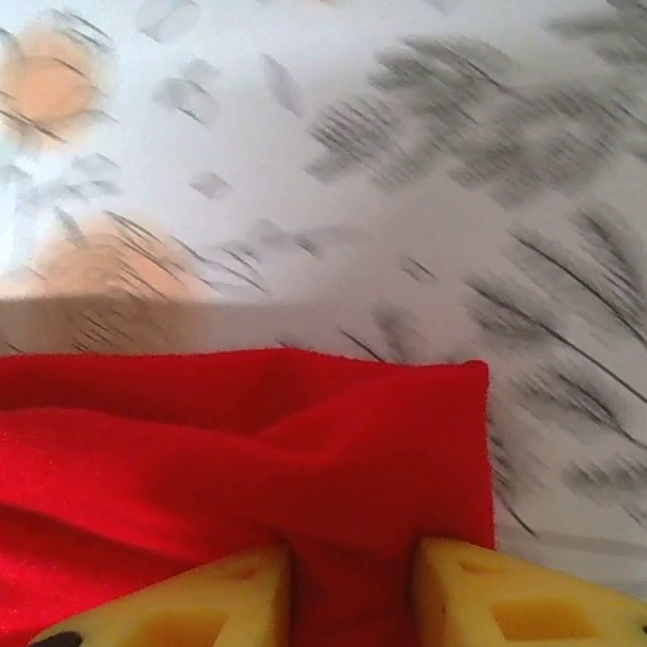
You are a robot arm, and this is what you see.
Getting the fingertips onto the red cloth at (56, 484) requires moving 5 centimetres to the left, 1 centimetre up and 0 centimetres forward.
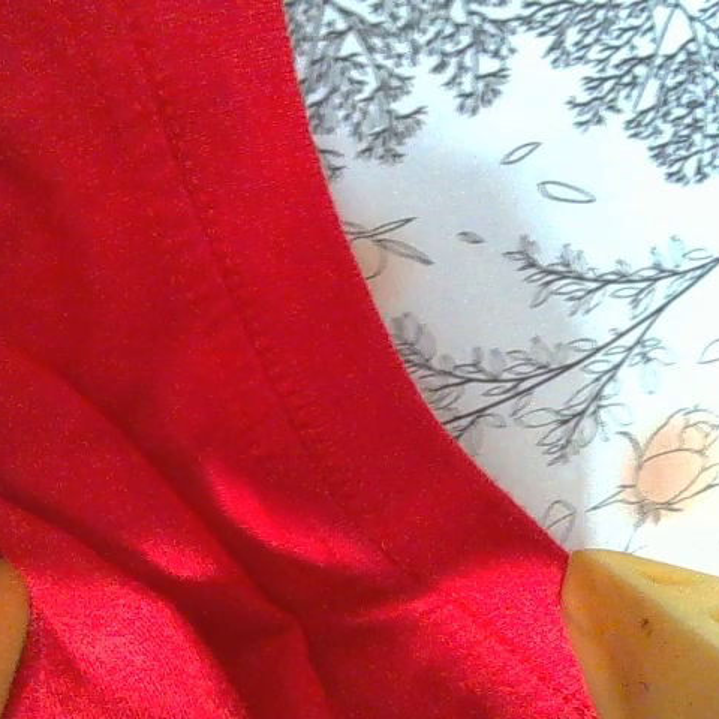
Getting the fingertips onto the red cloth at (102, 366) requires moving 3 centimetres to the left, 3 centimetres up and 1 centimetre forward.
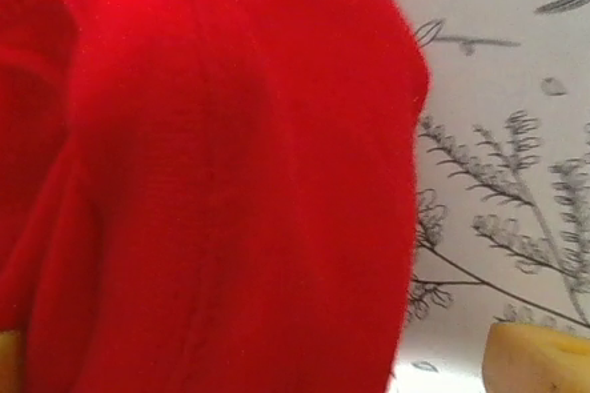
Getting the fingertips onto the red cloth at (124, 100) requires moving 2 centimetres to the left, 4 centimetres up and 1 centimetre forward.
